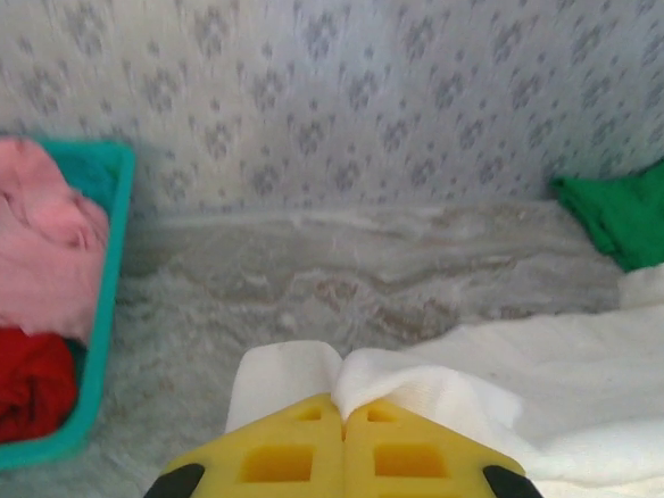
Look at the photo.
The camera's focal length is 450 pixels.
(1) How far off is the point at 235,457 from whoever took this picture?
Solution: about 6.5 cm
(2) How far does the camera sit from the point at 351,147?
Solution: about 59.9 cm
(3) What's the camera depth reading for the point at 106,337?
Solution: about 34.5 cm
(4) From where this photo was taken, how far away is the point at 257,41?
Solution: about 47.3 cm
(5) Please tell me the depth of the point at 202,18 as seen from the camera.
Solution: about 44.5 cm
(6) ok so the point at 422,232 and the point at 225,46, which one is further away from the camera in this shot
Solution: the point at 422,232
